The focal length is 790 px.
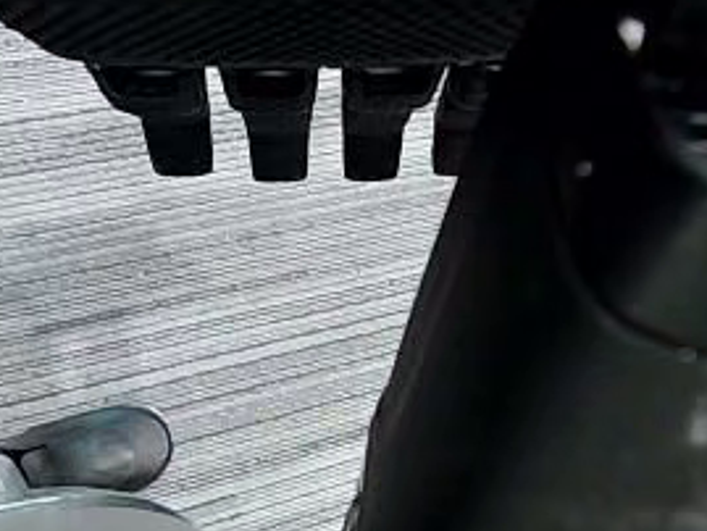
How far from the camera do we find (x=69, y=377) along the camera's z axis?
1.887ft

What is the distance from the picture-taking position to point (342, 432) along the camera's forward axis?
2.042 feet

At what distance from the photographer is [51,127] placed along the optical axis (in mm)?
601

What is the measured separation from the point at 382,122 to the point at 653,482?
114 mm

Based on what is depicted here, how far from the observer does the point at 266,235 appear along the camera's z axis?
2.078 feet

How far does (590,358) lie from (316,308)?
1.932 ft

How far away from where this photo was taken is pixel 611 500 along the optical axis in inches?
2.09

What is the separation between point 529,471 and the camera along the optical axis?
0.05m

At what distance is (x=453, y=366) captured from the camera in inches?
2.18

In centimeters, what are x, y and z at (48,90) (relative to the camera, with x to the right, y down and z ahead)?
(-23.1, -13.1, 60.5)

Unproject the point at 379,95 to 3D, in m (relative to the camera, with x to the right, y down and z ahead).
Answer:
(0.004, -0.027, 0.129)

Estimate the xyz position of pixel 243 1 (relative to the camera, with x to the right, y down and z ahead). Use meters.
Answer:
(-0.010, -0.024, 0.074)

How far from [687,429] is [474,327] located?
0.01 m

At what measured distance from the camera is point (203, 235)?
0.62 m

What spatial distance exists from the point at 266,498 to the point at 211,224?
0.21m

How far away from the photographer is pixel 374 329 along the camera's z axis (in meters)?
0.65

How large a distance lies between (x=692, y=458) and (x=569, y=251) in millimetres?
16

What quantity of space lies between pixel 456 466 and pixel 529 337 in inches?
0.49
